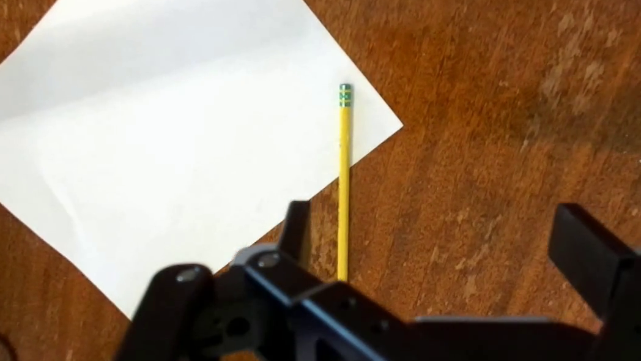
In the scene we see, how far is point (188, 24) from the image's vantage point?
1.019ft

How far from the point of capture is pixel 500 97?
0.292m

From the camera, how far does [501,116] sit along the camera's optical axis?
29.6cm

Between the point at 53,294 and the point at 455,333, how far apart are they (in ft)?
1.303

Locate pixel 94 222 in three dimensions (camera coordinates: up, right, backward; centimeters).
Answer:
(-3.3, -17.8, -36.7)

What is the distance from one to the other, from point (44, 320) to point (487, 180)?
38.4cm

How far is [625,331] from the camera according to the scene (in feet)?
0.266

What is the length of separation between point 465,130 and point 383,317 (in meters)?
0.239

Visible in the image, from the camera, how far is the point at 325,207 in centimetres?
33.4

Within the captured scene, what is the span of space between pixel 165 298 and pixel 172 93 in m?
0.252

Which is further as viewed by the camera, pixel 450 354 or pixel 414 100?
pixel 414 100

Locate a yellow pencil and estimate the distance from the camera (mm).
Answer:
(344, 194), 322 mm

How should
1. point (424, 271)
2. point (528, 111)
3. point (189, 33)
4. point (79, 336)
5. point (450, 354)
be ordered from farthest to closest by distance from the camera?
point (79, 336)
point (424, 271)
point (189, 33)
point (528, 111)
point (450, 354)

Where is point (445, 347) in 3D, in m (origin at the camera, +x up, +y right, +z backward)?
(-0.029, 0.021, -0.076)

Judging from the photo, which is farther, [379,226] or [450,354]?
[379,226]

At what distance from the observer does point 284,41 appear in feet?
0.998

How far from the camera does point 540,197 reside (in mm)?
307

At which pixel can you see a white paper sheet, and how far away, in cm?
[151,120], 33.5 cm

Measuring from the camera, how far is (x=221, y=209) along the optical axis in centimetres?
34.8
